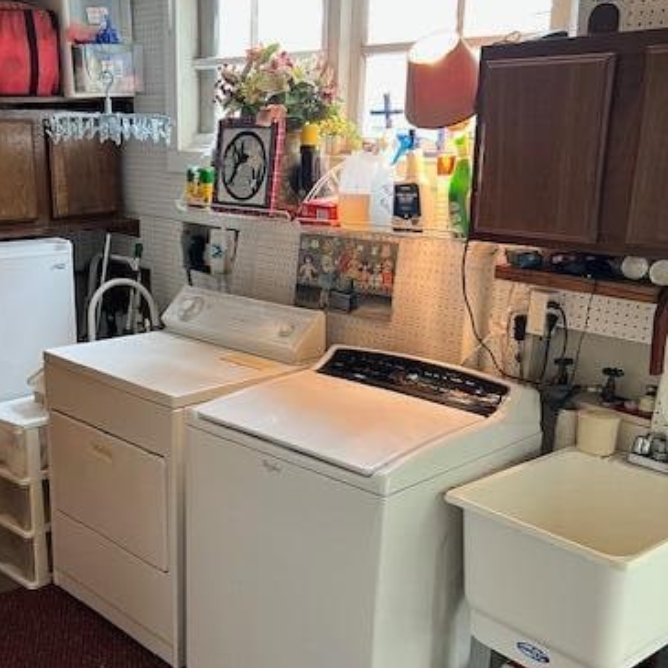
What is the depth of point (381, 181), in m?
2.596
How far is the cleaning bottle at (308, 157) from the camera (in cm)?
277.5
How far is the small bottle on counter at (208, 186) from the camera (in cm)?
312.9
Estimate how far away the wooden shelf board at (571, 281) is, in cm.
205.4
